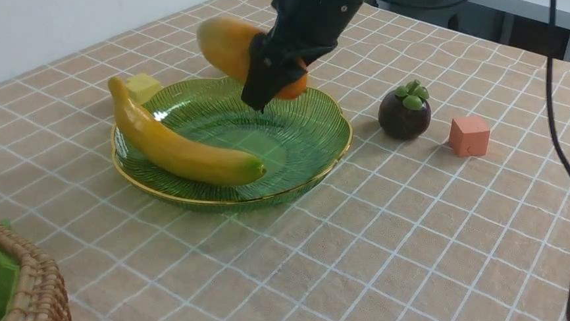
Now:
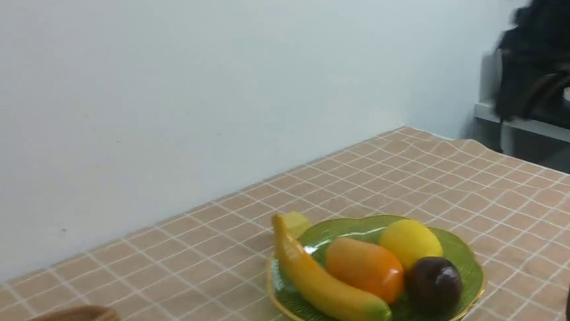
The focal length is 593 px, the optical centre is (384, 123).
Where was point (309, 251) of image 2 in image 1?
[159, 116]
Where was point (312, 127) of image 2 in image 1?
out of view
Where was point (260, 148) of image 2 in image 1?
[99, 2]
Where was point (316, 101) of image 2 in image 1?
out of view
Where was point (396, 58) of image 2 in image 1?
out of view
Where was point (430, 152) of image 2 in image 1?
hidden
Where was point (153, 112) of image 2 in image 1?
out of view
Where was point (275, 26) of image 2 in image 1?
out of view
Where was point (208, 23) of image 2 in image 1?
out of view
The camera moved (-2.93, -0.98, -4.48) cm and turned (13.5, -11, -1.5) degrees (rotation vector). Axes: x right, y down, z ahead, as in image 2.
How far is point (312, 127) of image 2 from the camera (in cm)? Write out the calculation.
In image 1: out of view, so can't triangulate
Estimated depth ≈ 105.1 cm
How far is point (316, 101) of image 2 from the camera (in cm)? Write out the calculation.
In image 1: out of view, so can't triangulate
Estimated depth ≈ 104.7 cm
